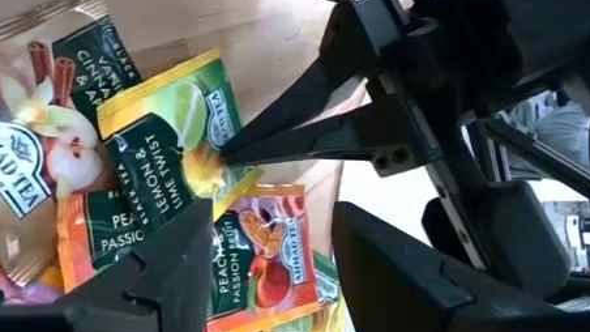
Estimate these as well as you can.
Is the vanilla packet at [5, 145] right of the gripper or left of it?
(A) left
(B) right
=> (A) left
